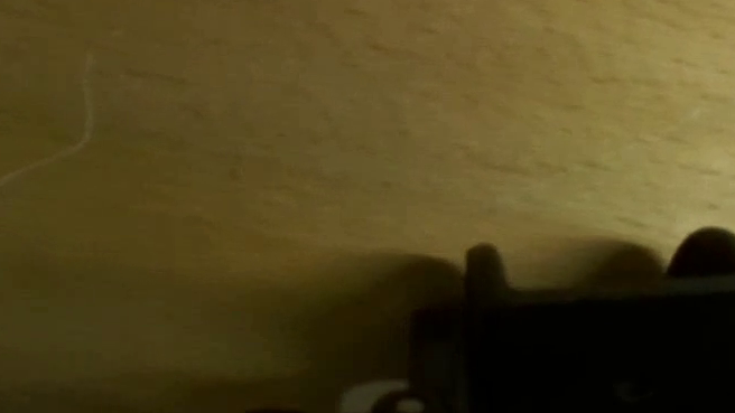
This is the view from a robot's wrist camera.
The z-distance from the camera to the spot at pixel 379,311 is 0.167 m.
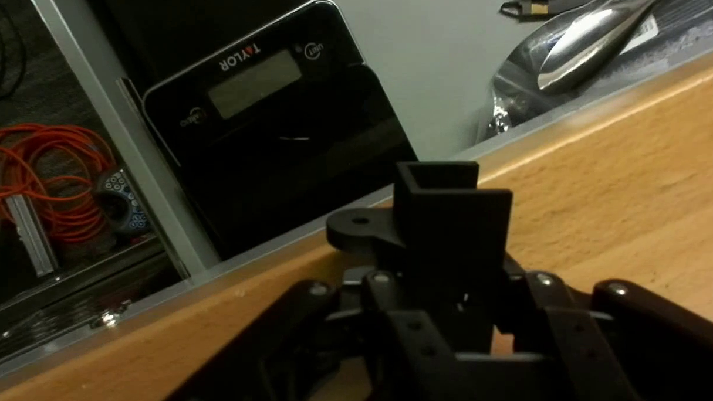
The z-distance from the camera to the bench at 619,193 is 0.193 m.
